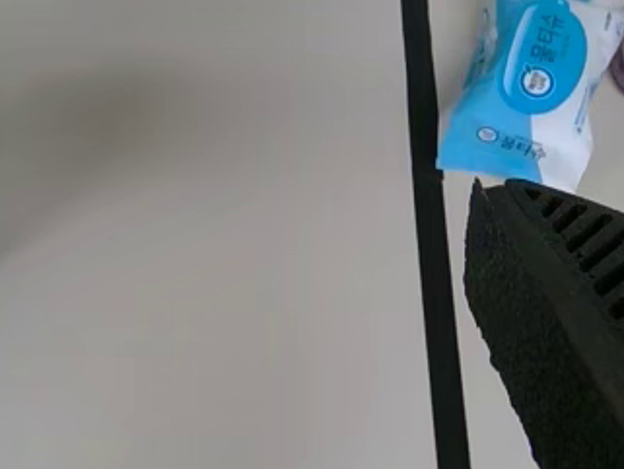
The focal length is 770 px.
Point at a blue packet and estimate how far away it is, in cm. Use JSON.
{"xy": [520, 125], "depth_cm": 43.4}
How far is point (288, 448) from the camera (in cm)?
40.2
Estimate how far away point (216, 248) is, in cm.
44.8
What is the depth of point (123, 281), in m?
0.439
